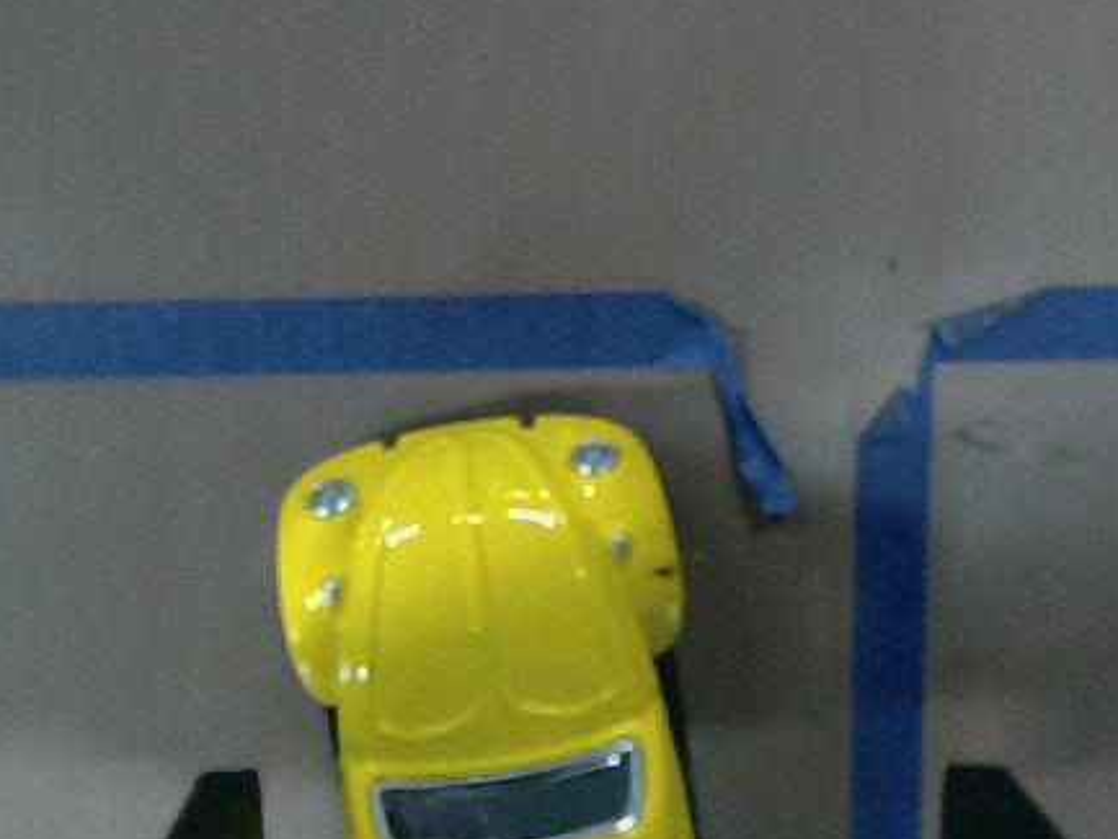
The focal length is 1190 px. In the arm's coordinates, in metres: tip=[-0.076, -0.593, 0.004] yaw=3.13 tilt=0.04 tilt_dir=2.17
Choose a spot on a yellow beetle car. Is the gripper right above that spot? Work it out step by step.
Yellow beetle car: at (486, 718)
Spot straight below the gripper: (607, 792)
Offset right in the picture ~ -0.016 m
Offset up in the picture ~ 0.021 m
Picture right, in the arm's axes = (cos(yaw), sin(yaw)) = (cos(3.13), sin(3.13)) = (-1.000, 0.012)
Picture up, in the arm's axes = (-sin(yaw), cos(yaw)) = (-0.012, -1.000)
Move = offset right * picture right + offset up * picture up = -0.016 * (-1.000, 0.012) + 0.021 * (-0.012, -1.000) = (0.016, -0.021) m
Goal = tip + move = (-0.076, -0.593) + (0.016, -0.021) = (-0.060, -0.614) m
Length of the move = sqrt(0.016**2 + (-0.021)**2) = 0.026 m
Lined up (within 0.02 m)? 0.026 >= 0.02, so no
